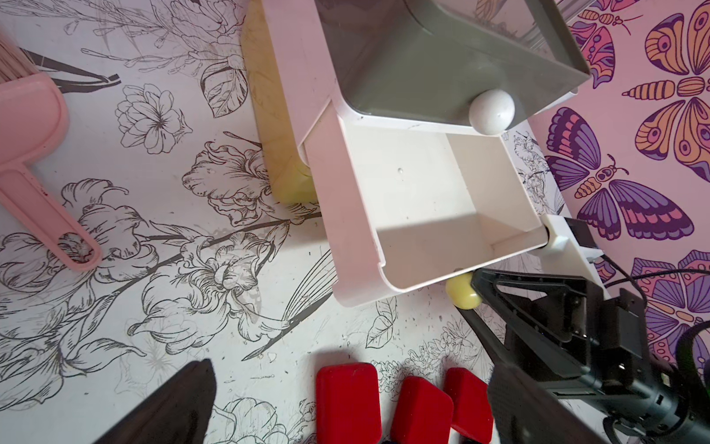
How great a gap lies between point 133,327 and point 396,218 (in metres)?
0.21

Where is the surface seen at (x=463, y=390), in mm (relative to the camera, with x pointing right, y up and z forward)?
(113, -165, 316)

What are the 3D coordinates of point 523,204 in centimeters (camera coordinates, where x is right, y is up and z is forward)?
(15.4, 1.5, 27.2)

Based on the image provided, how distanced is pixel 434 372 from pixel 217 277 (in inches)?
9.58

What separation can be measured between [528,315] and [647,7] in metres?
0.68

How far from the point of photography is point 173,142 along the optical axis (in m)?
0.26

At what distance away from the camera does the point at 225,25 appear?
0.33 m

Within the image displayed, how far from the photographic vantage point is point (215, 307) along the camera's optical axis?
0.24 metres

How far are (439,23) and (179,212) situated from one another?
0.756ft

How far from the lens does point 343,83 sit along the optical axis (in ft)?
0.57

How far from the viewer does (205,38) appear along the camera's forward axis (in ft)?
1.01

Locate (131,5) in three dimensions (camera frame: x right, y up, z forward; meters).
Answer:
(-0.215, 0.196, 0.277)

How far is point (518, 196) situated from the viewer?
27.4cm

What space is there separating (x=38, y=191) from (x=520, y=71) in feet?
1.08

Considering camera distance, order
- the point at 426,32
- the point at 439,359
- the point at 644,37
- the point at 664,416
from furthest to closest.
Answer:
the point at 644,37 → the point at 439,359 → the point at 664,416 → the point at 426,32

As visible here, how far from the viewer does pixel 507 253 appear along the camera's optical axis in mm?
276

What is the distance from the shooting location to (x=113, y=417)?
0.632 ft

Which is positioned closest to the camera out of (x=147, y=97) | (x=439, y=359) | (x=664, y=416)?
(x=664, y=416)

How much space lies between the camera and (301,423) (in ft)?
0.81

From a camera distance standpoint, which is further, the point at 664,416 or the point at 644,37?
the point at 644,37

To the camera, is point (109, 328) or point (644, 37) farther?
point (644, 37)

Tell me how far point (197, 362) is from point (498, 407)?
93 mm

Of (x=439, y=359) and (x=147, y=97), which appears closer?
(x=147, y=97)
